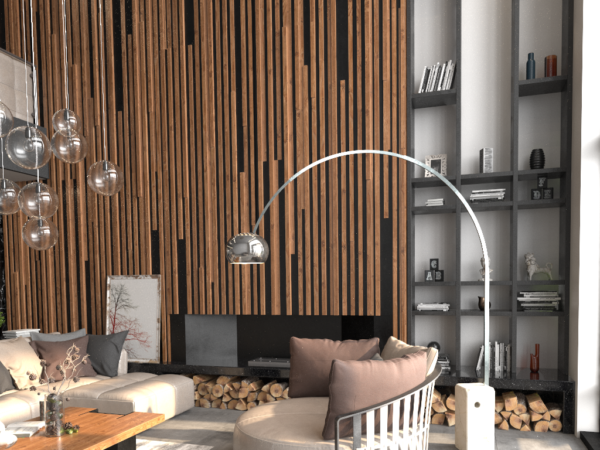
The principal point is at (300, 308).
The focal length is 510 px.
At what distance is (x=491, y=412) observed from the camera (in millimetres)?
3934

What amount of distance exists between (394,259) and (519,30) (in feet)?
8.33

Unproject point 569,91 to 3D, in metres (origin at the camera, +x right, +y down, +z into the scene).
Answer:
(2.41, -1.95, 4.59)

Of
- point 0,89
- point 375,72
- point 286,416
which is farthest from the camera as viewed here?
point 0,89

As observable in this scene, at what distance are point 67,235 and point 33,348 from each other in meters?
1.60

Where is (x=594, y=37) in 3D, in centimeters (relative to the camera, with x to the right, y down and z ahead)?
(238, -219, 415)

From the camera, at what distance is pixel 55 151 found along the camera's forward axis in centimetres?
352

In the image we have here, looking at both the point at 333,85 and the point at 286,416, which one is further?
the point at 333,85

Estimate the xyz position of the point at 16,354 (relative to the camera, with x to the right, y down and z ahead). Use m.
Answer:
(-2.71, 0.44, 4.91)

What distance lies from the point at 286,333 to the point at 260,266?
91 centimetres

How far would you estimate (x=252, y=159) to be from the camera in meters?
5.39

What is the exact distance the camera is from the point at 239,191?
549 centimetres

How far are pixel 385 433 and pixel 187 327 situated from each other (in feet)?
10.8

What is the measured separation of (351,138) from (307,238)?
3.49ft

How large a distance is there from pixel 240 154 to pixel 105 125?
5.77 ft

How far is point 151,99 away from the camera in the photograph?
5.73 m

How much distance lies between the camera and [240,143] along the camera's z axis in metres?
5.46

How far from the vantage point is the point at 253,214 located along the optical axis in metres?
5.42

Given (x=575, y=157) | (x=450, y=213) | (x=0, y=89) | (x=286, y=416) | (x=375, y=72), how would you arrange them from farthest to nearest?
(x=0, y=89) → (x=450, y=213) → (x=375, y=72) → (x=575, y=157) → (x=286, y=416)

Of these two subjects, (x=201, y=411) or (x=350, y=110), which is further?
(x=201, y=411)

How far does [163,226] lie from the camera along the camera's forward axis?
19.0 feet

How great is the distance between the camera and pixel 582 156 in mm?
4218
